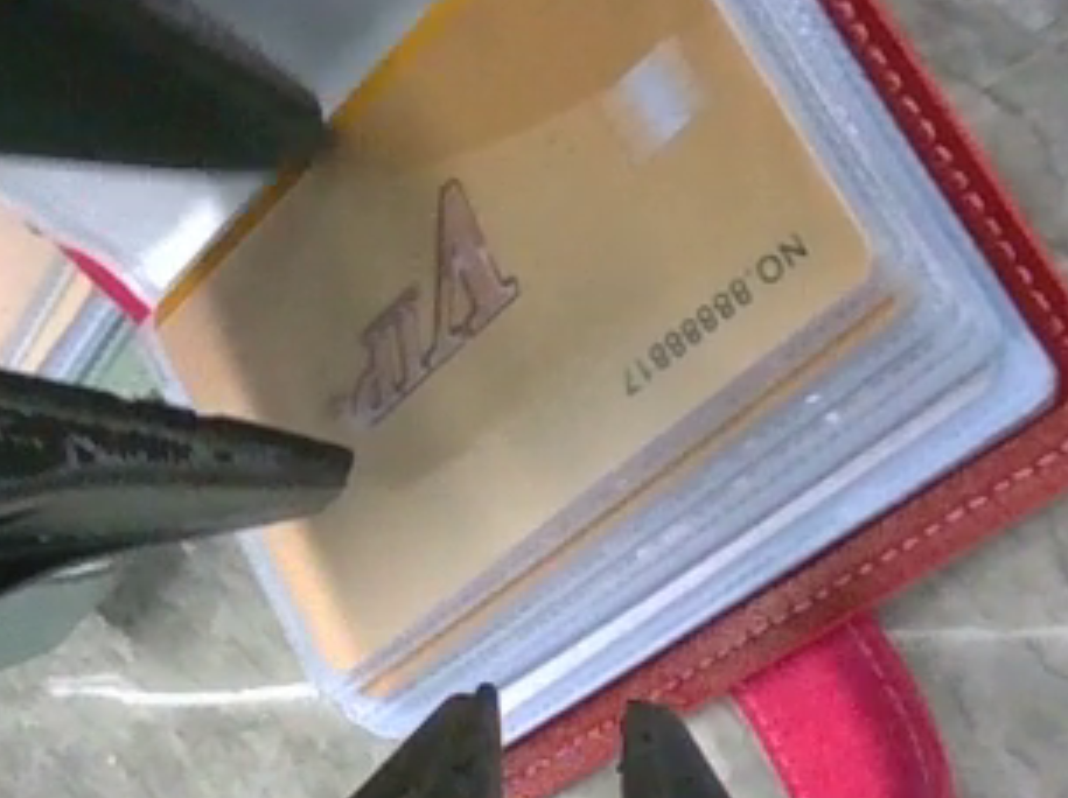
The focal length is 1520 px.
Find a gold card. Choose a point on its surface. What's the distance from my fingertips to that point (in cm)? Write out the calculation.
Where the fingertips would meet: pixel (553, 733), depth ~ 14.9 cm
Gold card: pixel (505, 302), depth ~ 16.6 cm
Ahead = object depth - fingertip depth = 16.6 - 14.9 = 1.7 cm
Right of the fingertips ~ -0.6 cm
Down from the fingertips ~ -4.5 cm
Total distance = sqrt(ahead**2 + right**2 + down**2) = sqrt(1.7**2 + (-0.6)**2 + (-4.5)**2) = 4.8 cm
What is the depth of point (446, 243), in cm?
16.8
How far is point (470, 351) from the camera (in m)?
0.169
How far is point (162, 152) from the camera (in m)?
0.164
